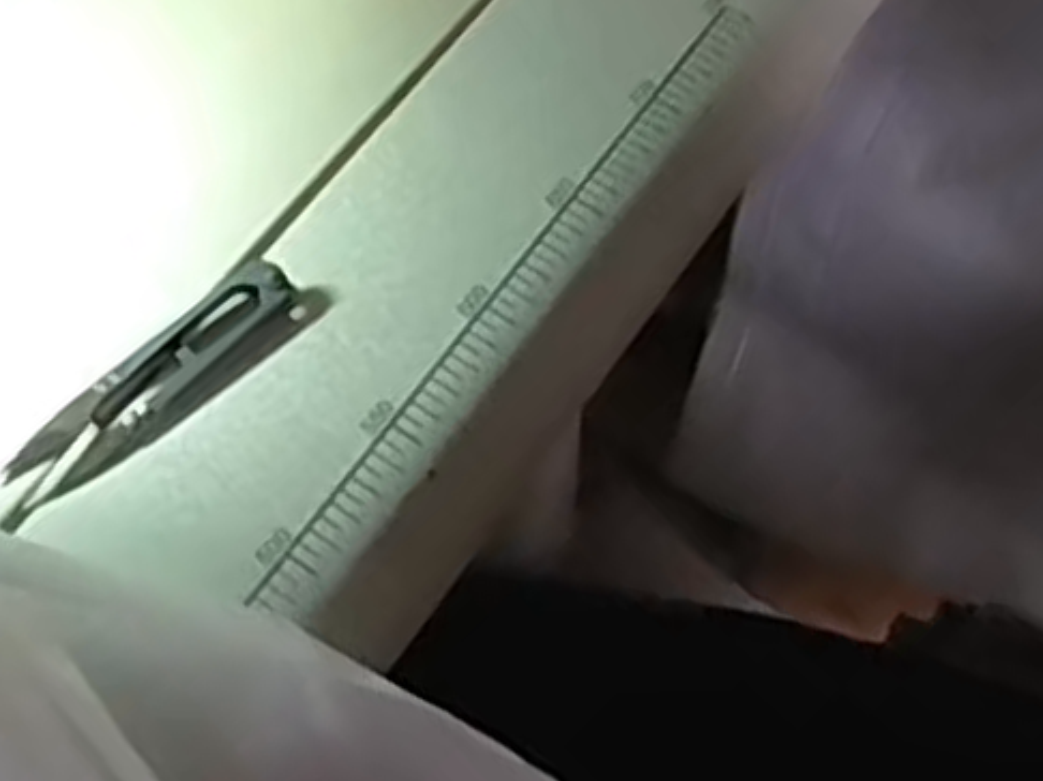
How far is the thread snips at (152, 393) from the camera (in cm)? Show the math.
Endpoints: (1, 519), (295, 285)
Actual span ≈ 11.4 cm
Apparent span = √((295 - 1)² + (519 - 285)²) = 376 px
Focal length ≈ 1440 px
Depth = focal length · actual span / apparent span = 1440 · 11.4 / 376 = 43.7 cm
